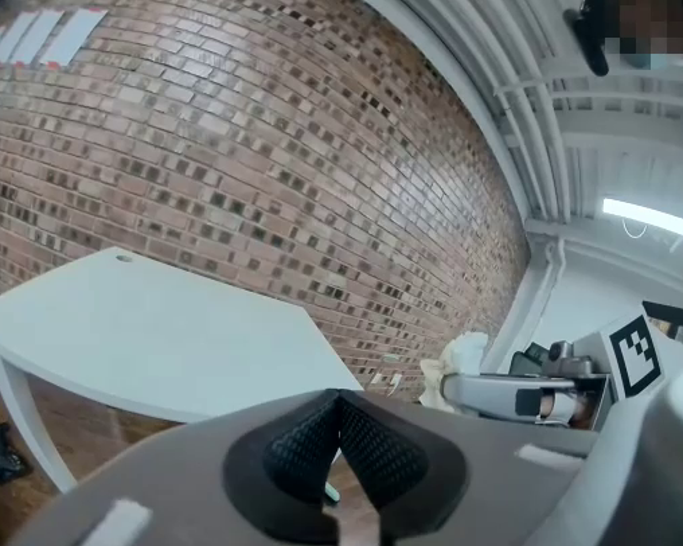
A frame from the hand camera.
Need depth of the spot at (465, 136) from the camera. Approximately 117.3 centimeters.
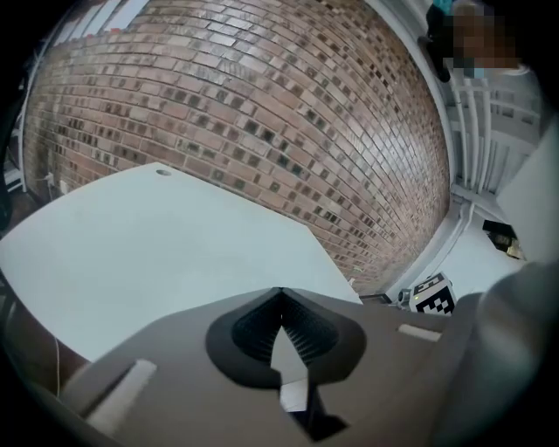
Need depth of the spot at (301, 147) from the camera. Approximately 53.9 centimeters.
